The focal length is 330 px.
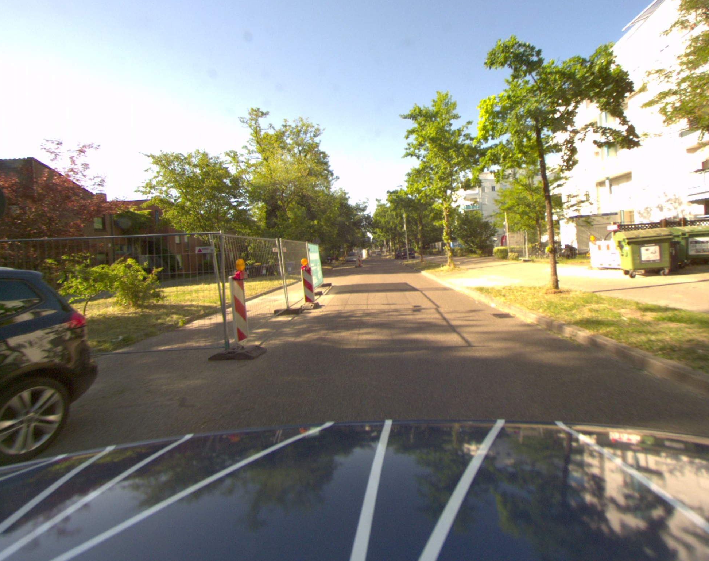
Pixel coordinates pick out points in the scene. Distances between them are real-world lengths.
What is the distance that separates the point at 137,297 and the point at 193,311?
190cm

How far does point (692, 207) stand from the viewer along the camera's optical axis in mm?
17594

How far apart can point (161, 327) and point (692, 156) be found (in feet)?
90.4

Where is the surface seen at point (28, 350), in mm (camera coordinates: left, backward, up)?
(2767, -3234, -577)

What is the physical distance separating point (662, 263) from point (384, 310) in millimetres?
8377

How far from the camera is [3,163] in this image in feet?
75.0

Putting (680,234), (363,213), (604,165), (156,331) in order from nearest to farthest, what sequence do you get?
(156,331)
(680,234)
(604,165)
(363,213)

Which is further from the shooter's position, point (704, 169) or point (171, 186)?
point (171, 186)

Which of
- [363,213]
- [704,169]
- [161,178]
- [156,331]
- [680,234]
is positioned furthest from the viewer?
[363,213]

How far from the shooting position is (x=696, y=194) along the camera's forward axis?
17.1 meters

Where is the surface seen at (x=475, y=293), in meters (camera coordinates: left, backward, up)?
(-3.94, -10.42, -0.41)

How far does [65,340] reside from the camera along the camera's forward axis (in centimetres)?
353

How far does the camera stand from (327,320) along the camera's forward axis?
8.34 metres

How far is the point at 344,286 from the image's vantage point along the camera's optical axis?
53.3 ft

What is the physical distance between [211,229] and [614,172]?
31.0 meters

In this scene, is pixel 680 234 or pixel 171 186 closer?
pixel 680 234

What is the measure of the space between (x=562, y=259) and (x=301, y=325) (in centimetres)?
1698

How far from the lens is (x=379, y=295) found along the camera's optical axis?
11813 millimetres

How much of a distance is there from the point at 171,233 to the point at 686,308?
40.3m

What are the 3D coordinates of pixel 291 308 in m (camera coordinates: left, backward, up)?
(1.98, -11.12, -0.85)

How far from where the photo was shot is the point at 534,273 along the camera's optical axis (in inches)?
559

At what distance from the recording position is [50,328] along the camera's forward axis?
3497mm

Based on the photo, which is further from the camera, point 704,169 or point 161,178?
point 161,178
